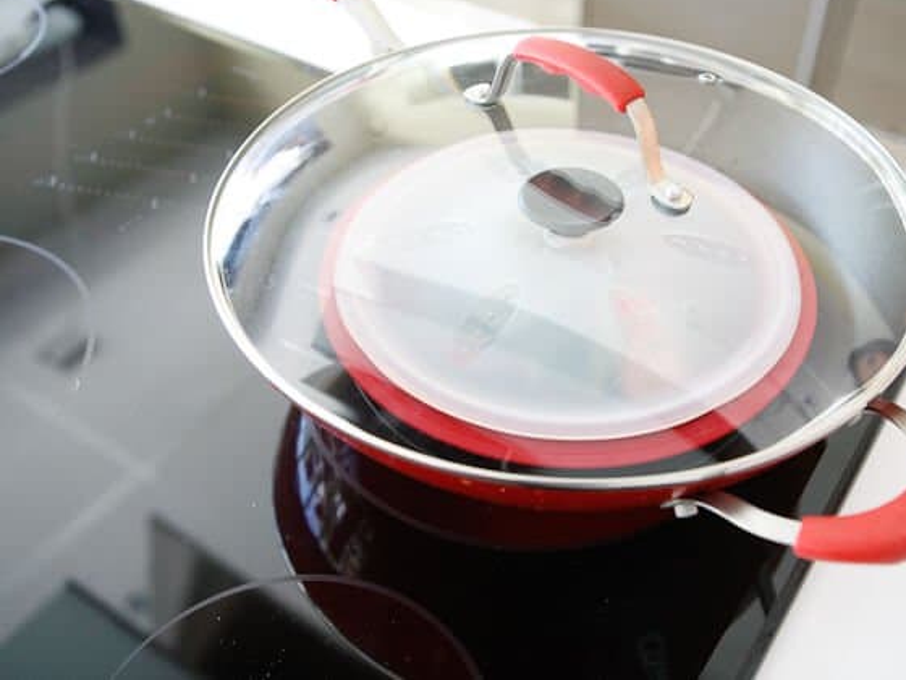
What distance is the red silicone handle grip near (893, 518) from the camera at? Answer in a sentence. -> In this image, the depth of the red silicone handle grip near (893, 518) is roughly 54.7 cm.
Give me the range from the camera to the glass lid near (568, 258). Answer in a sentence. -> Relative to the camera, the glass lid near (568, 258) sits at a depth of 65.9 cm.
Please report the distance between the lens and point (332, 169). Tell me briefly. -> The distance between the lens and point (332, 169) is 73.1 cm.
